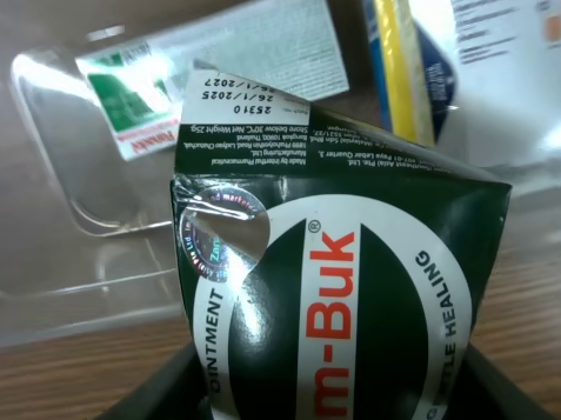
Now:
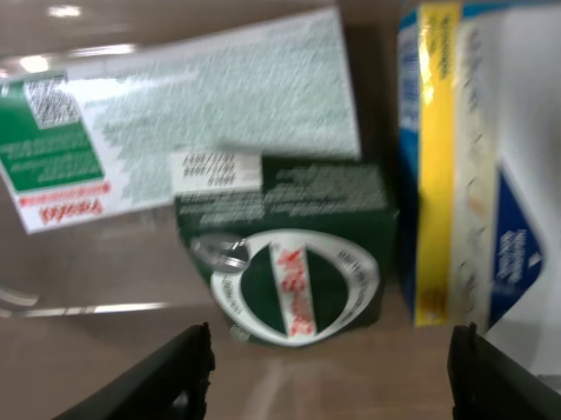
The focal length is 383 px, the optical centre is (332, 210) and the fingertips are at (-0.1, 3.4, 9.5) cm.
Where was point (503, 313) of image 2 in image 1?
[442, 126]
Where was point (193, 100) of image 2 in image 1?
[231, 52]
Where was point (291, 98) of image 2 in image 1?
[295, 42]
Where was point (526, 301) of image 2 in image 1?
[452, 112]
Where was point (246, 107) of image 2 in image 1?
[266, 52]
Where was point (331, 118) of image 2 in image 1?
[324, 52]
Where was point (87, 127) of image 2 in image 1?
[163, 78]
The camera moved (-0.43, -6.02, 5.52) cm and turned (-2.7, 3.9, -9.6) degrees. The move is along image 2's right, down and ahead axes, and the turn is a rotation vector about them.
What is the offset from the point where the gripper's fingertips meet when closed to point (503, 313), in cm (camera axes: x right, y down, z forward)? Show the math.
In image 1: (442, 126)
Lens distortion: small
Corrected for the turn = (442, 126) rotated by (2.7, -3.9, 9.6) degrees = (429, 126)
Disparity in y = 126 - 313 = -187 px
Pixels from centre = 126 - 210 = -84 px
Depth = (focal length × move down - pixels from centre × move ahead) / disparity = (383 × (-6.02) - (-84) × 5.52) / (-187) = (-2305.66 - (-463.68)) / (-187) = -1841.98 / (-187) = 9.9 cm
Right of the camera = (x - centre x) × depth / focal length = (503 - 332) × 9.9 / 383 = 4.4 cm
Down from the camera = (y - centre y) × depth / focal length = (313 - 210) × 9.9 / 383 = 2.7 cm
Offset = (right, down, depth) - fingertips = (4.4, 2.7, 9.9) - (-0.1, 3.4, 9.5) = (4.5, -0.7, 0.4) cm
Is that point where the fingertips would close? maybe
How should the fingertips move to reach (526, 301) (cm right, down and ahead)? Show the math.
In image 1: (452, 112)
Lens distortion: small
Corrected for the turn = (452, 112) rotated by (2.7, -3.9, 9.6) degrees = (441, 114)
Disparity in y = 114 - 301 = -187 px
Pixels from centre = 114 - 210 = -96 px
Depth = (focal length × move down - pixels from centre × move ahead) / disparity = (383 × (-6.02) - (-96) × 5.52) / (-187) = (-2305.66 - (-529.92)) / (-187) = -1775.74 / (-187) = 9.5 cm
Right of the camera = (x - centre x) × depth / focal length = (526 - 332) × 9.5 / 383 = 4.8 cm
Down from the camera = (y - centre y) × depth / focal length = (301 - 210) × 9.5 / 383 = 2.3 cm
Offset = (right, down, depth) - fingertips = (4.8, 2.3, 9.5) - (-0.1, 3.4, 9.5) = (4.9, -1.1, 0.0) cm
Is that point where the fingertips would close? maybe
